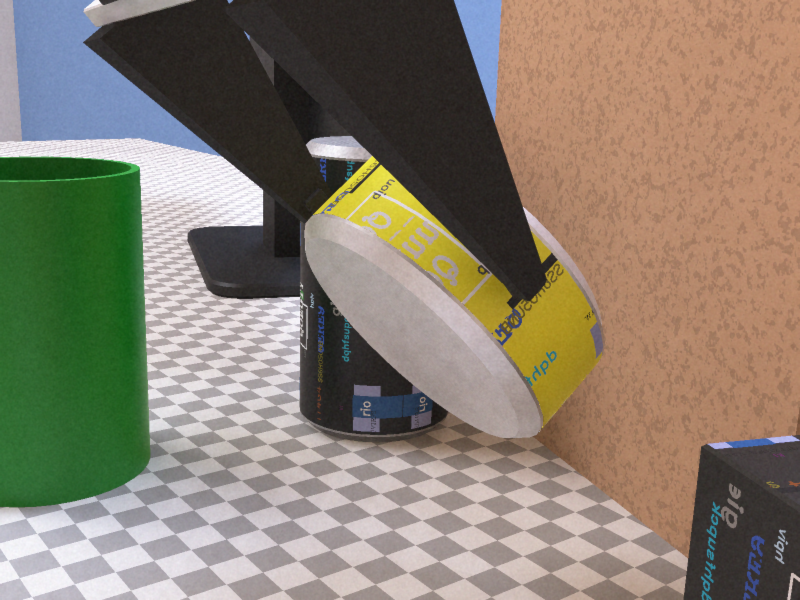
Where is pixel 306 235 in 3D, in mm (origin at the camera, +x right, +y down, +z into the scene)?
(-25, -18, 260)

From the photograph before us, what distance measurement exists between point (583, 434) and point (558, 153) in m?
0.111

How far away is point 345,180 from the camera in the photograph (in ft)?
1.220

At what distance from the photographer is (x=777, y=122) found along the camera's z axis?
26.5 cm

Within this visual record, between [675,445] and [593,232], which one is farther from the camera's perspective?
[593,232]

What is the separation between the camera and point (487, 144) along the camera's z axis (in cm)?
19.7

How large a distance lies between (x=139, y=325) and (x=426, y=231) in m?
0.166

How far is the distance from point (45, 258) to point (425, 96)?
0.182 m

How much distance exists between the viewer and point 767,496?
18.2 cm

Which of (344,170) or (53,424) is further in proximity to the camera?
(344,170)

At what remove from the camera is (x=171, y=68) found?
0.853 feet

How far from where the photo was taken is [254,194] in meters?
1.085

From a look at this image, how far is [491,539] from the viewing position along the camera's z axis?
323mm

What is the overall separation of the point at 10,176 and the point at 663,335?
253 millimetres

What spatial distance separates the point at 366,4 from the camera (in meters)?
0.170

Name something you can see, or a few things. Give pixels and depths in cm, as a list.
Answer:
- can (453, 307): 22.2 cm

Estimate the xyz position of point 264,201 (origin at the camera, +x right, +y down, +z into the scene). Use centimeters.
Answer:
(-10.5, -7.6, 74.2)

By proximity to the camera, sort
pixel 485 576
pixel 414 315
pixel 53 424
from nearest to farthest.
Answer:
pixel 414 315 < pixel 485 576 < pixel 53 424
